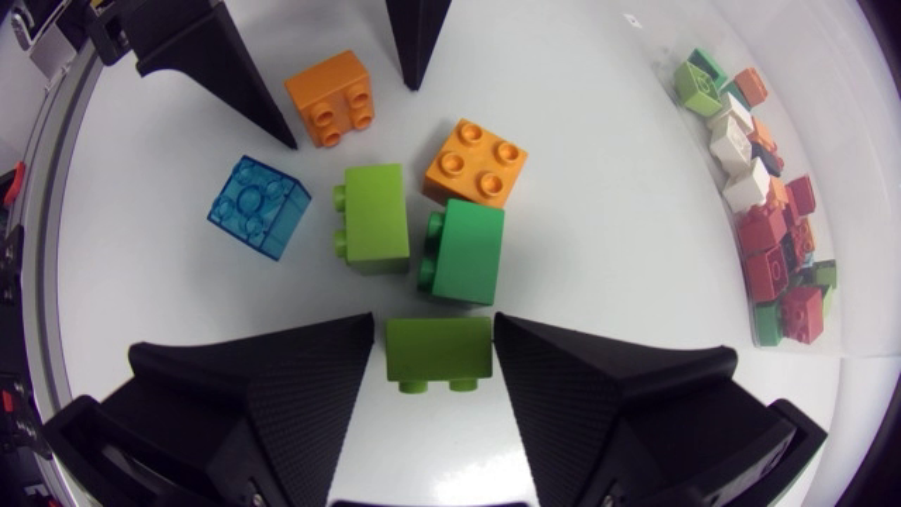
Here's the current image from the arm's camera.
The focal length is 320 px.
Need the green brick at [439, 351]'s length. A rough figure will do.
Roughly 3 centimeters at its longest.

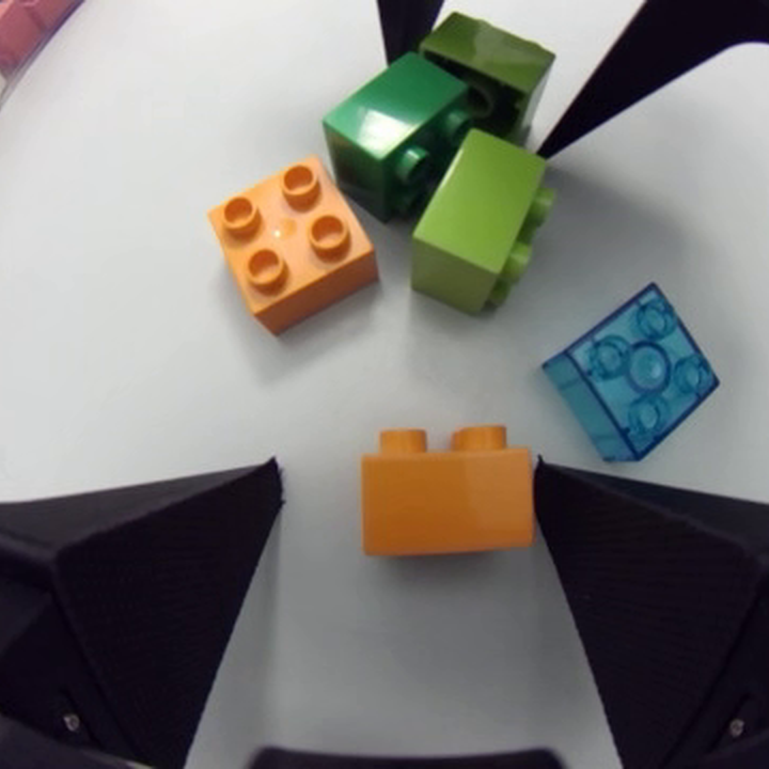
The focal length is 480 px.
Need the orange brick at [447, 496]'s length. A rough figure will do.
Roughly 3 centimeters at its longest.

